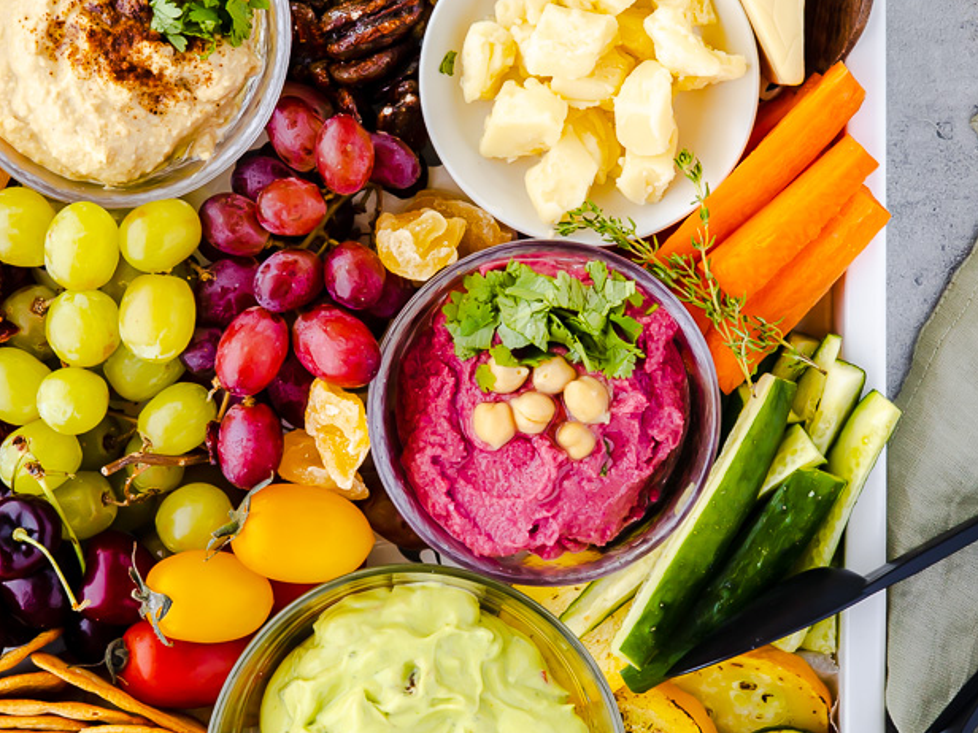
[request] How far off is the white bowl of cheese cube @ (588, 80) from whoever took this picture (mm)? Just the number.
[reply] 493
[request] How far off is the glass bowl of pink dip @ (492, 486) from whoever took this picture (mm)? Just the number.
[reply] 483
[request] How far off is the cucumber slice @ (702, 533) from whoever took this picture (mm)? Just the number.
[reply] 511
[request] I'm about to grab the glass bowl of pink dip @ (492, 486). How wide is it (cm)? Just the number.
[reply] 10
